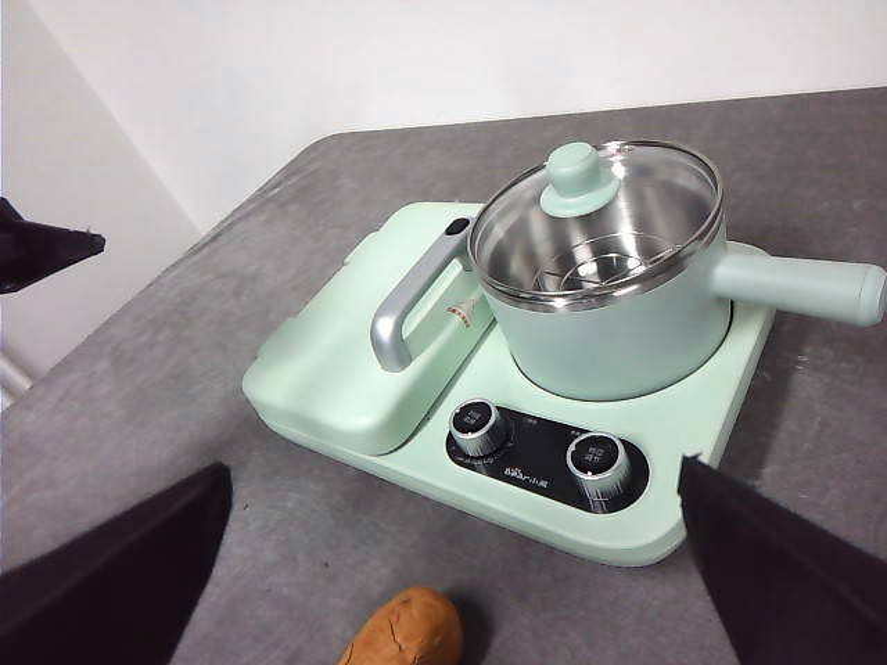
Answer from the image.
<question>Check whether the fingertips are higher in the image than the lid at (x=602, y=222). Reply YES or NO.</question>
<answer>NO</answer>
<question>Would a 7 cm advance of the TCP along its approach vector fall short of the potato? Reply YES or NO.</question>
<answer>YES</answer>
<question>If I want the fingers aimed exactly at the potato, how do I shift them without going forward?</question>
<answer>2.3 cm to the left / 20.5 cm down</answer>
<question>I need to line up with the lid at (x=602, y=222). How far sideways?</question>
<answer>9.8 cm to the right</answer>
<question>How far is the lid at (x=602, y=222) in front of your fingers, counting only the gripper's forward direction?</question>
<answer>31.1 cm</answer>
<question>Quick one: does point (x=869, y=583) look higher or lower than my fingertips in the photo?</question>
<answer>lower</answer>
